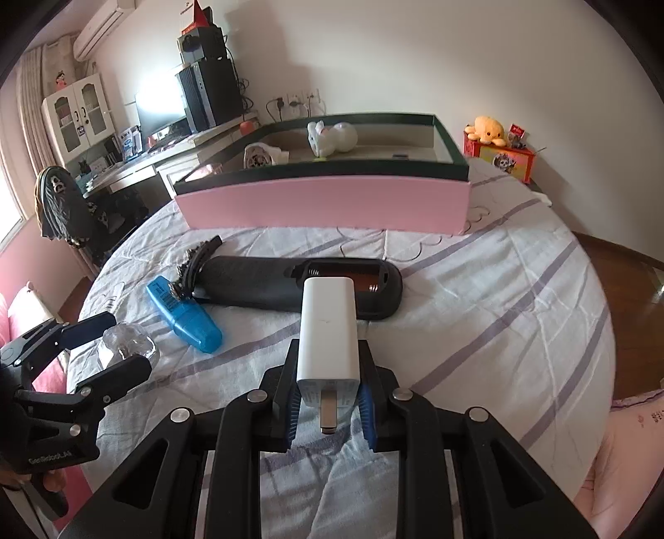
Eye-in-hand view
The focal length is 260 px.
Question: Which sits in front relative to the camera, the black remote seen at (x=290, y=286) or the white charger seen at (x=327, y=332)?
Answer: the white charger

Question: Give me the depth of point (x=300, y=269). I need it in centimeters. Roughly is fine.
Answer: 16 centimeters

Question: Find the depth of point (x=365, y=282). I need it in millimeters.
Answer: 150 millimeters

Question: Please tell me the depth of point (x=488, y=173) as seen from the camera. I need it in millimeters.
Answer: 253 millimeters

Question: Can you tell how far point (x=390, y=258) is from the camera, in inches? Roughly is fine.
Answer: 7 inches

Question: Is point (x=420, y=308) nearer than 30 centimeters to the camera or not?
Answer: yep

